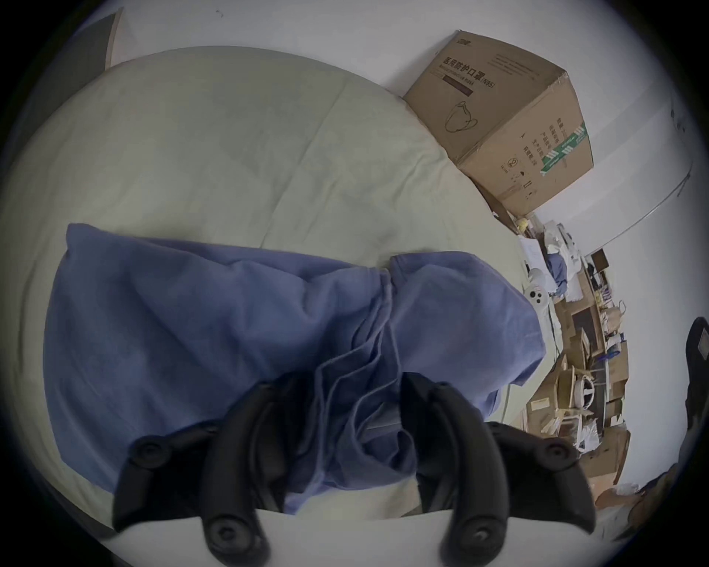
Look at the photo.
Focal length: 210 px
Subtracting the depth of point x=455, y=359 from that of point x=524, y=263 gives 34 cm.
Measured from the camera, point x=279, y=350 is 12 cm away.
Of point x=282, y=247 and point x=493, y=200, nearest the camera position is point x=282, y=247.
The z-distance from the camera to point x=512, y=154 is 44 cm.
Seen from the camera, point x=420, y=359 lies at a depth of 15 cm.
From point x=455, y=359 to point x=279, y=350 it is 13 cm.
